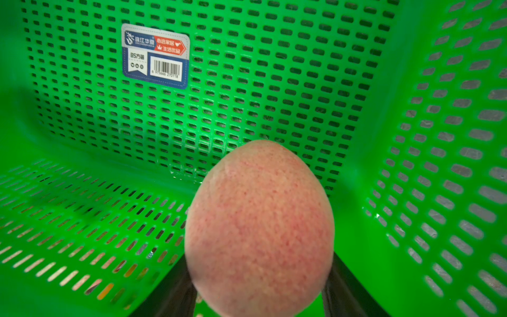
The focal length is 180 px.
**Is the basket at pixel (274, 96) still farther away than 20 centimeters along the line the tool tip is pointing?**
Nope

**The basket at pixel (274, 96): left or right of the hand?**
Right

